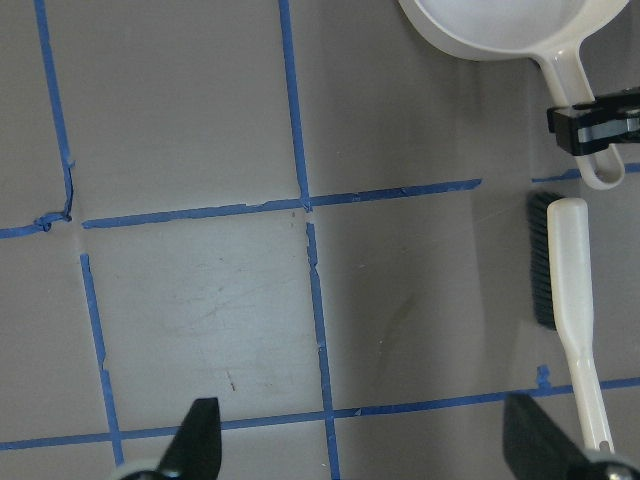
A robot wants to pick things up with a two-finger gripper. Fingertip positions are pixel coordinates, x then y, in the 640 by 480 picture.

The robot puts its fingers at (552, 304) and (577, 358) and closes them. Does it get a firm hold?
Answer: No

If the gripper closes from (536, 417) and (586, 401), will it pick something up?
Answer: No

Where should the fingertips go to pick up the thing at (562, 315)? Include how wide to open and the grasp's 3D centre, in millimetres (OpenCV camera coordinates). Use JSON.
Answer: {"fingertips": [[534, 337], [596, 326]], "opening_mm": 65, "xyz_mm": [250, 93, 477]}

